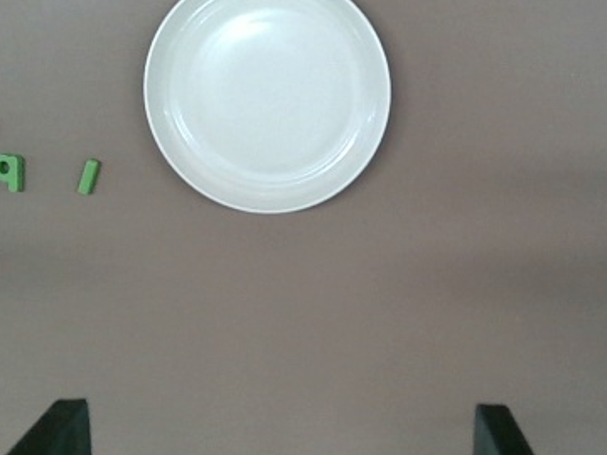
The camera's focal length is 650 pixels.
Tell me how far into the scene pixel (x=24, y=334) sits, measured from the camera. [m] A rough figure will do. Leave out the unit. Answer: 0.63
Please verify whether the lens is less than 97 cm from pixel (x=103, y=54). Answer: yep
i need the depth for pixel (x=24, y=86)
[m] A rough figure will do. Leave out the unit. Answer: 0.56
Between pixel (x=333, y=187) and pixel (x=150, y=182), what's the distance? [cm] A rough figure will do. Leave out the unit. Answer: 16
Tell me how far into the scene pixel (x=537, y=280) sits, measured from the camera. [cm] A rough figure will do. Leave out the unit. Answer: 58
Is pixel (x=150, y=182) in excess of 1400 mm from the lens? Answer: nope
